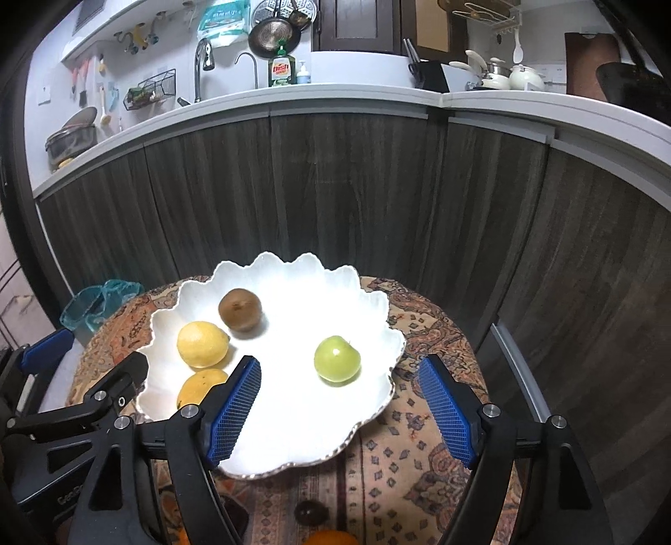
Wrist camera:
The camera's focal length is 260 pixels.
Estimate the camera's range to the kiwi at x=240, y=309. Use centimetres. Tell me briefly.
Its depth is about 28.7 cm.
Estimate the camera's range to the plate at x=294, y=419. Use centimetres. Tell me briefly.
Its depth is about 23.5 cm.
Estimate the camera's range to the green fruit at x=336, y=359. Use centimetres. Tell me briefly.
Its depth is about 24.2 cm.
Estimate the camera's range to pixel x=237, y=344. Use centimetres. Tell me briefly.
Its depth is about 30.6 cm.
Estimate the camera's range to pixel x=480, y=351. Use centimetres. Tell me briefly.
Its depth is about 47.5 cm.
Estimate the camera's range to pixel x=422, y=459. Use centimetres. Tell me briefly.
Its depth is about 19.7 cm.
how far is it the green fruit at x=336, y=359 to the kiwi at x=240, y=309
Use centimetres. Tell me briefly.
My estimate is 12.9 cm.
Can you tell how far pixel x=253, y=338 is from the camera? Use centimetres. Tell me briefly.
Depth: 31.6 cm.
